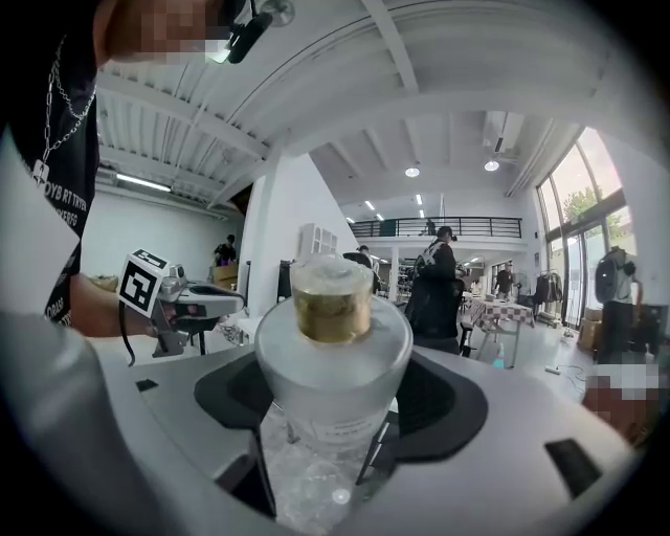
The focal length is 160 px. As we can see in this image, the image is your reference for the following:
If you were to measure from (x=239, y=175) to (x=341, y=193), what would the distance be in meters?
5.738

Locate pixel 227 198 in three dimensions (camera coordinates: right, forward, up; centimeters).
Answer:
(-247.9, 301.6, 155.0)

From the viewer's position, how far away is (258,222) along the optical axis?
1654mm

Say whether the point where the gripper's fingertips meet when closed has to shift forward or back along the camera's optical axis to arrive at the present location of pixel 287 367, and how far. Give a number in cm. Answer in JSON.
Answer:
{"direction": "back", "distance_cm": 5.3}

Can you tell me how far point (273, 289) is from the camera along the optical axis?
5.574ft

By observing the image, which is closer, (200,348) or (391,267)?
(200,348)

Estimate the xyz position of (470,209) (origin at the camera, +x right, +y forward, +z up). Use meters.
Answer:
(5.202, 4.870, 2.202)

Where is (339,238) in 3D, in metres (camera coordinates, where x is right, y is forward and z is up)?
(0.080, 4.242, 0.769)

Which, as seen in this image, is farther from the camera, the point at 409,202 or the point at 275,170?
the point at 409,202

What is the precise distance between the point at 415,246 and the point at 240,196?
20.323 feet

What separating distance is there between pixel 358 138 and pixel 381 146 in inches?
35.74

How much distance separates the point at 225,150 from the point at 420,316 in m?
3.497

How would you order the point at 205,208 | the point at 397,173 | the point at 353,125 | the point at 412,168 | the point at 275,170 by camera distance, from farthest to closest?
the point at 397,173 → the point at 412,168 → the point at 205,208 → the point at 275,170 → the point at 353,125

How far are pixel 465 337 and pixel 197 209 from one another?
576.9 centimetres

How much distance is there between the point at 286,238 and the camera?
2821 millimetres

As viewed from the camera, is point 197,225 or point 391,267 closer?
point 197,225

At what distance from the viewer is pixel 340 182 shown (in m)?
7.244

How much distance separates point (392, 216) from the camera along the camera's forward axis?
6.845 m

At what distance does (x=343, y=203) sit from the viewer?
23.821 feet

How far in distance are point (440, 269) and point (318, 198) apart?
3.006 meters

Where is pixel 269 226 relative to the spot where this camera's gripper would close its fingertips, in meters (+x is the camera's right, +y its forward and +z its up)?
(-0.718, 1.497, 0.483)

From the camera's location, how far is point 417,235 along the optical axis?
617.4cm

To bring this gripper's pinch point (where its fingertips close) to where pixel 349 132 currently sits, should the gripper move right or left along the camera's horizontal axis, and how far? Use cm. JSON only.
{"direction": "right", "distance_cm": 13.3}

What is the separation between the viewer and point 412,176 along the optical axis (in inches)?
209.08

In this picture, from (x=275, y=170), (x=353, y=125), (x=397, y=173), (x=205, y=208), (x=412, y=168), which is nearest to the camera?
(x=353, y=125)

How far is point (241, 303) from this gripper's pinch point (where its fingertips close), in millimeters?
193

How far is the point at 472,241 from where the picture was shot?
4680 millimetres
